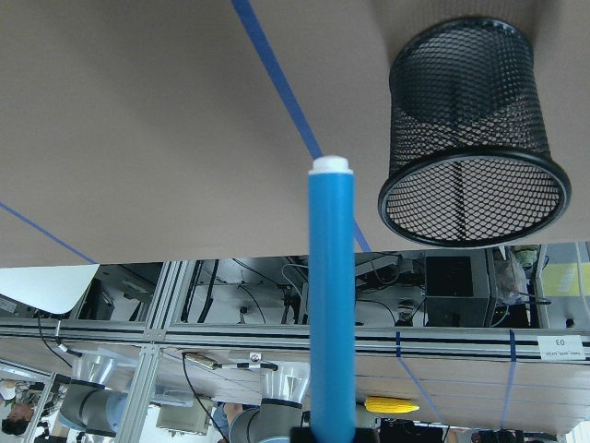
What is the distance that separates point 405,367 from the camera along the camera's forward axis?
1.09 m

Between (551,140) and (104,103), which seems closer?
(551,140)

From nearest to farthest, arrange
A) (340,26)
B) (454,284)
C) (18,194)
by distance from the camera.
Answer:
(340,26) < (18,194) < (454,284)

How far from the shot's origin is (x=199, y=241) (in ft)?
1.76

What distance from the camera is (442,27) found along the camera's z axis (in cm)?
23.9

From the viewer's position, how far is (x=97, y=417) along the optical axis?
1354 millimetres

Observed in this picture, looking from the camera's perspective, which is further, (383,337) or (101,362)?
(101,362)

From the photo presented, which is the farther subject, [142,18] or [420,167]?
[142,18]

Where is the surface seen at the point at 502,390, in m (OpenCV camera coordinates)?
(0.586, 0.482, 1.197)

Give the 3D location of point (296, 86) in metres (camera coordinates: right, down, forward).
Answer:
(0.001, -0.092, 0.294)

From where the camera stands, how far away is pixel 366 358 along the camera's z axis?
42.19 inches

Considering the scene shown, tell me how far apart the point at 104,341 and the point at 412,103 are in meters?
1.37

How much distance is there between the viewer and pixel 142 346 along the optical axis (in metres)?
1.30

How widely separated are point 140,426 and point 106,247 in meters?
0.83

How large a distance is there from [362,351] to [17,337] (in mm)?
1242

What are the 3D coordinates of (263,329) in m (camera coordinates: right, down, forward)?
(-0.088, 0.301, 1.175)

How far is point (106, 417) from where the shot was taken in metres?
1.34

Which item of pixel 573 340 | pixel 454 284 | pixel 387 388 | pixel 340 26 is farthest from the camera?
pixel 454 284

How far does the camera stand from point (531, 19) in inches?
9.06

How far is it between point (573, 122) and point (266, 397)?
3.664 feet

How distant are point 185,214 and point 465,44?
33.9 cm

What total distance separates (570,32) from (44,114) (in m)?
0.38

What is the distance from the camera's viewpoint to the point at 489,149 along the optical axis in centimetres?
18.2
